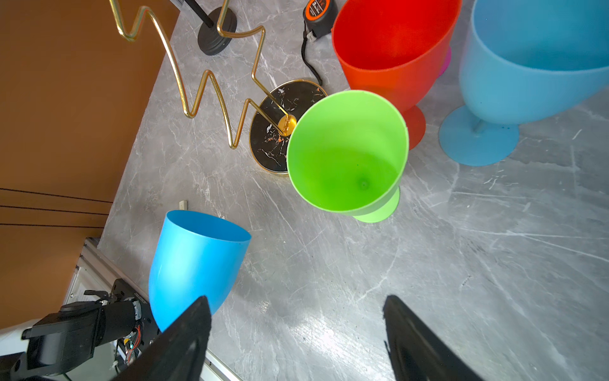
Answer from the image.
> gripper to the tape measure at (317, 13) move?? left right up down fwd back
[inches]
Right: 1.2 inches, up: 6.6 inches, forward: 14.6 inches
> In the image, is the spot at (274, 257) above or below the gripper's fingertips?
Above
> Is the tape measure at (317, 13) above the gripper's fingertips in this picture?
Yes
